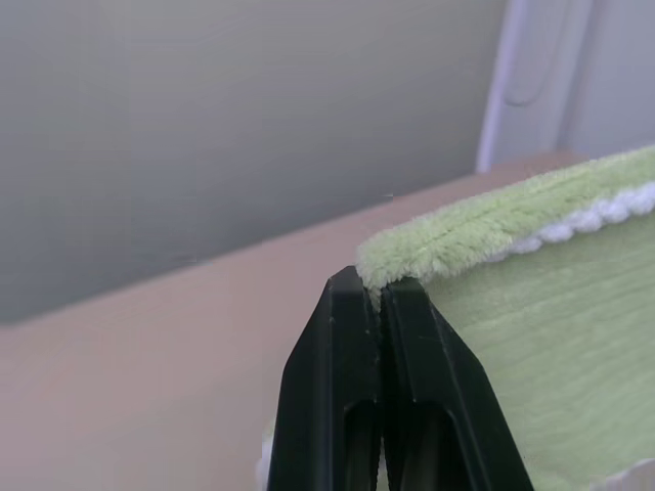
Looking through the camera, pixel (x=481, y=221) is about nine centimetres away.
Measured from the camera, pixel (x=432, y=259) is nine centimetres away.
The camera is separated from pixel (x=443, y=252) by nine centimetres.
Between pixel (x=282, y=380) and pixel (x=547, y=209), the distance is seven centimetres.
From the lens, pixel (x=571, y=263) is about twelve centimetres away.
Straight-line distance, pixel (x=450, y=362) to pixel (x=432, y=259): three centimetres.
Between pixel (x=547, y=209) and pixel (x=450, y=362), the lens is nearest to pixel (x=450, y=362).
